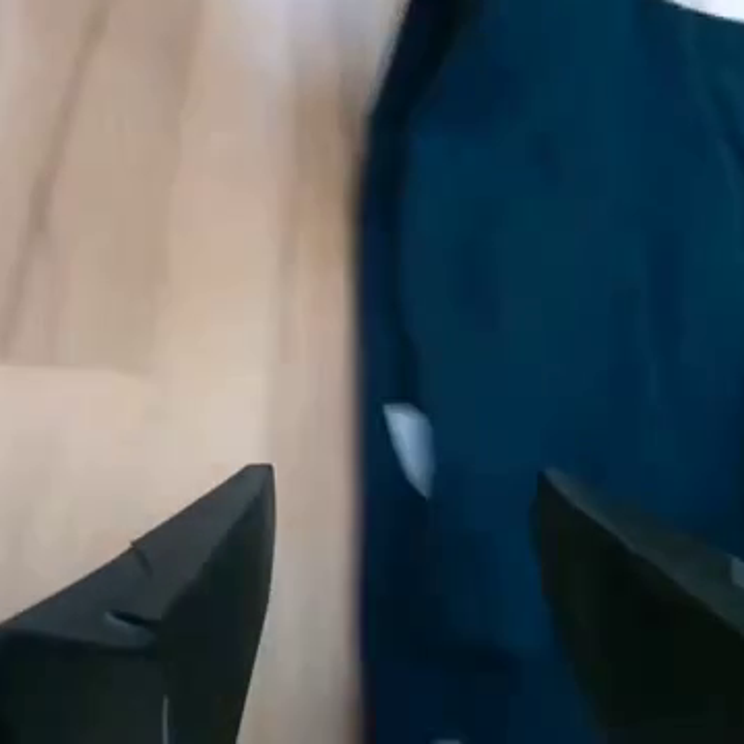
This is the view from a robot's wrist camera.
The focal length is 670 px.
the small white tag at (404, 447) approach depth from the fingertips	0.8 in
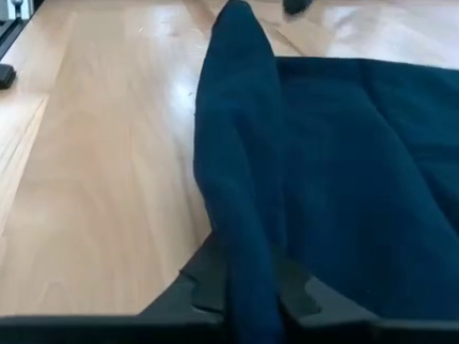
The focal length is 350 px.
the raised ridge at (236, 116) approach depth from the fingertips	2.1 in
